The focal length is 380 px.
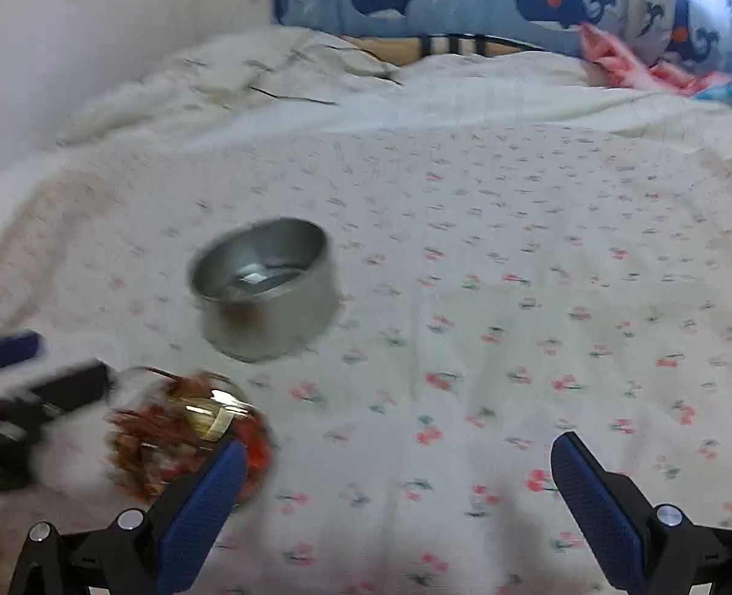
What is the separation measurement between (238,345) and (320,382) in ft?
0.188

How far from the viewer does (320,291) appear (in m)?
0.232

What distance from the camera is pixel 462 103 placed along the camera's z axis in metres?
0.590

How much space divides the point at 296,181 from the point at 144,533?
16.29 inches

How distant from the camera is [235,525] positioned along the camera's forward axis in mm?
145

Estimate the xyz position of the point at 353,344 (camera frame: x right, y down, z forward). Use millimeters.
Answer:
(-7, 29, 227)

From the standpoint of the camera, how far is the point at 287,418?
0.653 feet

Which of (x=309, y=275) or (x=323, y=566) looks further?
(x=309, y=275)

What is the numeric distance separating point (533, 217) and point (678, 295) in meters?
0.142

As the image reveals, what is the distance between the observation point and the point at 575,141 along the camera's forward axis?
43.6cm

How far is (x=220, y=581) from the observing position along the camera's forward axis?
116mm

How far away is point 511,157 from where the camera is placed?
41.5 cm

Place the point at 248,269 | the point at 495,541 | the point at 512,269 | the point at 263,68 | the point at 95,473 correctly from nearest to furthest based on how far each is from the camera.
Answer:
the point at 495,541 < the point at 95,473 < the point at 512,269 < the point at 248,269 < the point at 263,68

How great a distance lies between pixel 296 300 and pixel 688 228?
1.204ft

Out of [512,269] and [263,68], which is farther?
[263,68]

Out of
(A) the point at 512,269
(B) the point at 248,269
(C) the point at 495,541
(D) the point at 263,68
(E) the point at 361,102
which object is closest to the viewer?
(C) the point at 495,541

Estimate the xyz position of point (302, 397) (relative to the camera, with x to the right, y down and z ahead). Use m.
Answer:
(-0.037, 0.057, 0.207)

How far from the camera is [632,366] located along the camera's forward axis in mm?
183

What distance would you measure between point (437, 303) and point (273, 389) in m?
0.115

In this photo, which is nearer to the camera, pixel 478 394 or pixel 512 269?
pixel 478 394

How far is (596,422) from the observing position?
0.163m

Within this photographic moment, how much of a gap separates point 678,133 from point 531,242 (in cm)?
57.3

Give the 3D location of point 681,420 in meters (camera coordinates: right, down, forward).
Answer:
(0.173, 0.064, 0.144)
